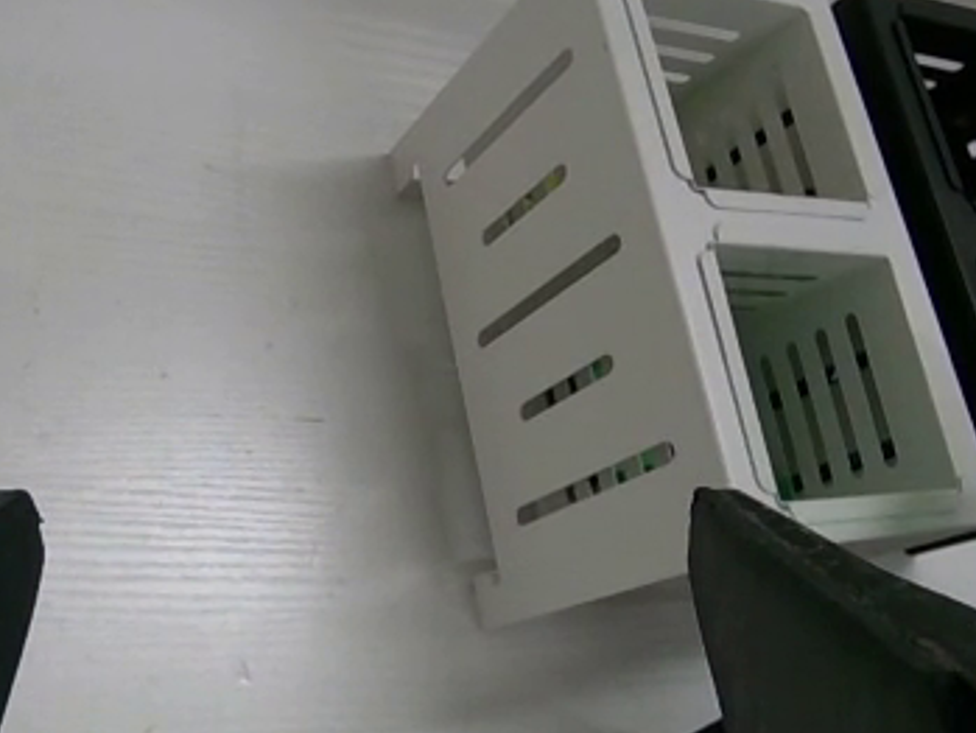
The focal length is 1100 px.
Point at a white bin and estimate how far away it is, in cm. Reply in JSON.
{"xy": [686, 295], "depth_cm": 29.4}
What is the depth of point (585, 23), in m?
0.32
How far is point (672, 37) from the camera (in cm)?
36.8
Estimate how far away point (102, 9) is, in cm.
39.5
